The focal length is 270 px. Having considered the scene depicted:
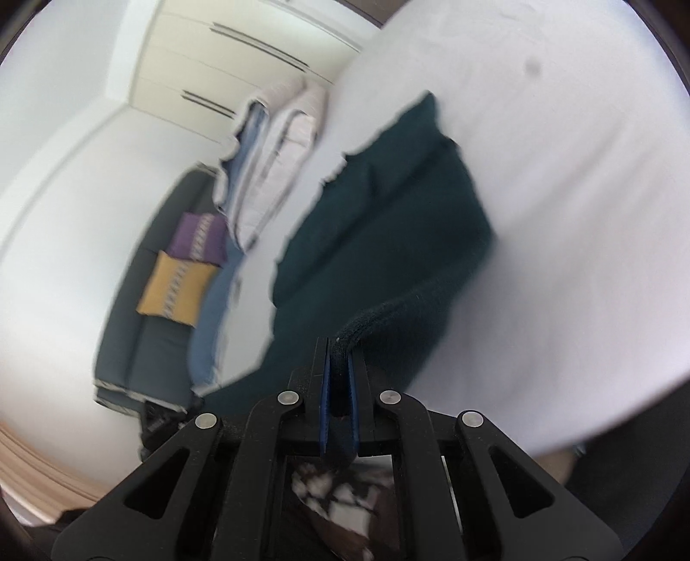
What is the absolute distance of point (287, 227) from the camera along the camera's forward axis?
82.0cm

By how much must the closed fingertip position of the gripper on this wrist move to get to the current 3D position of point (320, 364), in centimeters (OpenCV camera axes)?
(-0.7, -0.5, -2.7)

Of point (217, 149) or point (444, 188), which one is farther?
point (217, 149)

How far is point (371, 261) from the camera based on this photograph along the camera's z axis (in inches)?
14.32

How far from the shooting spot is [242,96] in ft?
7.04

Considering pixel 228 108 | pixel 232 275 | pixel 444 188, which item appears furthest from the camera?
pixel 228 108

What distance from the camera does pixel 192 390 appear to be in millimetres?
1308

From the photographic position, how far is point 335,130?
772 mm

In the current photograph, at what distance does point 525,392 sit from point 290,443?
17.2 centimetres

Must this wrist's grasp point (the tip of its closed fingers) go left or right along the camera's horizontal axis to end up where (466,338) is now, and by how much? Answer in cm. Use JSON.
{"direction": "right", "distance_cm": 11.0}

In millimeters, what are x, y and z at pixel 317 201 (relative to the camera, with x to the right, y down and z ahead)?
(-48, -202, 638)

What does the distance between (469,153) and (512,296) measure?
0.18 metres

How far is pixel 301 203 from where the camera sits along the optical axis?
78.1cm

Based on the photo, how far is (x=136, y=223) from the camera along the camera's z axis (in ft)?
5.71

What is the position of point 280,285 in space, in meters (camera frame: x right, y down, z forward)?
(-0.136, 0.004, 0.637)

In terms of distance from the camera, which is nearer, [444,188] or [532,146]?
[532,146]

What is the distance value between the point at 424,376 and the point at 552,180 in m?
0.22

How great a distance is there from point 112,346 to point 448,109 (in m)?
1.86

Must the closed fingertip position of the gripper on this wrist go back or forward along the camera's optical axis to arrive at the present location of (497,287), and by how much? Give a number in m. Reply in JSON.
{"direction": "forward", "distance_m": 0.067}

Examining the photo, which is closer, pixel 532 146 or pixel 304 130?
pixel 532 146

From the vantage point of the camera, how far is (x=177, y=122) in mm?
2327

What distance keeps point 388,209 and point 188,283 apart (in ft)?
4.86

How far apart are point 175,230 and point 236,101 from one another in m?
1.58

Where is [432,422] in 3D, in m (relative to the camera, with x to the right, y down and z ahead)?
(0.029, 0.042, 0.070)

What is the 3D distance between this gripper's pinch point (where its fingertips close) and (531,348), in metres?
0.14

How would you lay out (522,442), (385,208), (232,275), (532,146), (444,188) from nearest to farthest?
(522,442)
(532,146)
(444,188)
(385,208)
(232,275)

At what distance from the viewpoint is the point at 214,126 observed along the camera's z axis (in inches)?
95.68
